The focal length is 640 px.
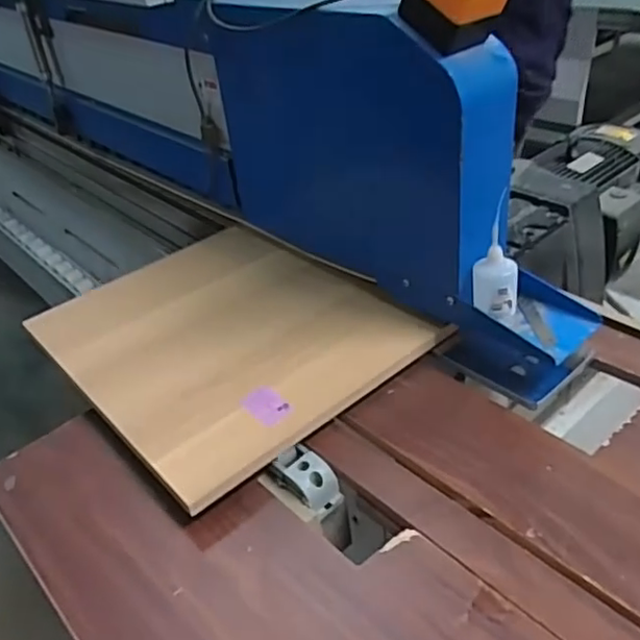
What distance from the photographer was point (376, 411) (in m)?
0.752

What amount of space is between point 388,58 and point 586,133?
81.1cm

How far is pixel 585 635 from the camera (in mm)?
516

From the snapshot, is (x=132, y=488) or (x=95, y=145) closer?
(x=132, y=488)

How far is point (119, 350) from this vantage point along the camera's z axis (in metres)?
0.819

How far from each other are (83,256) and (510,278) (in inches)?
53.64

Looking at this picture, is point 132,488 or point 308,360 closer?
point 132,488

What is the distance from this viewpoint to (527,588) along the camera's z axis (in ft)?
1.816

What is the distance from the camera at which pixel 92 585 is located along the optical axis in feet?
1.968

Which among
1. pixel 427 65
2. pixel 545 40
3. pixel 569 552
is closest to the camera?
pixel 569 552

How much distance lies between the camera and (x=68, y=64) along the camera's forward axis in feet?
4.460

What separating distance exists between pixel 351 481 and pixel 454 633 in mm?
189

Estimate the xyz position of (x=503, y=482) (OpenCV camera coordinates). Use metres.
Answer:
(0.188, 0.165, 0.649)

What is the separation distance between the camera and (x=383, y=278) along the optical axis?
0.849 meters

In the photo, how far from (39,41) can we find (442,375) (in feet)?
3.755

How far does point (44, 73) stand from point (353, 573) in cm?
129.9

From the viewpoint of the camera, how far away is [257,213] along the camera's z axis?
1.052 meters

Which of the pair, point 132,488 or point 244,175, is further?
point 244,175

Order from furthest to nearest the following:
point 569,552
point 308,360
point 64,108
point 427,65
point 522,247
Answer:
point 64,108, point 522,247, point 308,360, point 427,65, point 569,552

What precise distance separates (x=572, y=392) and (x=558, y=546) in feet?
2.269

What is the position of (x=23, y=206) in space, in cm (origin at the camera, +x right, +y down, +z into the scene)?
(-93.0, -35.5, 199.6)

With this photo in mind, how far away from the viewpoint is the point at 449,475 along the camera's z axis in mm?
668

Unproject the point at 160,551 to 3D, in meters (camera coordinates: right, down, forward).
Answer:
(-0.156, 0.227, 0.622)
